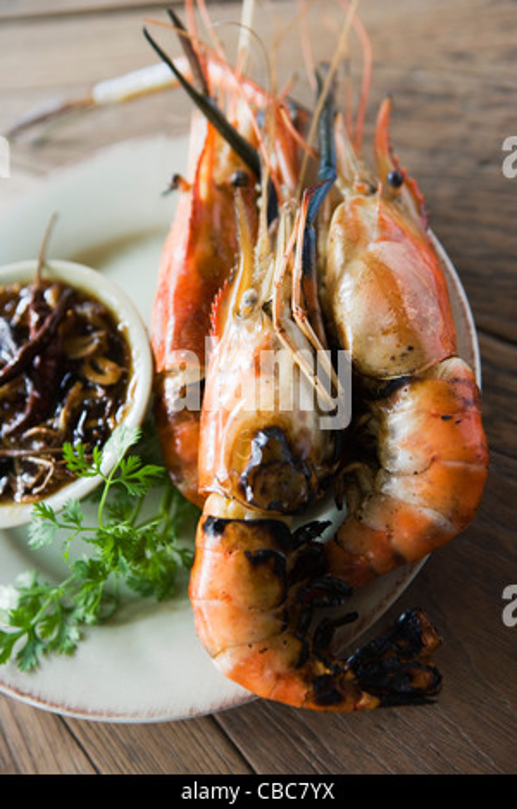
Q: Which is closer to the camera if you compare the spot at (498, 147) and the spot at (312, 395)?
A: spot at (312, 395)
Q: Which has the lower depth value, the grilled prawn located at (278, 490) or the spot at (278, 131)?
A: grilled prawn located at (278, 490)
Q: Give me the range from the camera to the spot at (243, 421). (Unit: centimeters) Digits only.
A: 37.0
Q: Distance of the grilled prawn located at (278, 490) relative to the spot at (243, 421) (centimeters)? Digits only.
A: 2.6
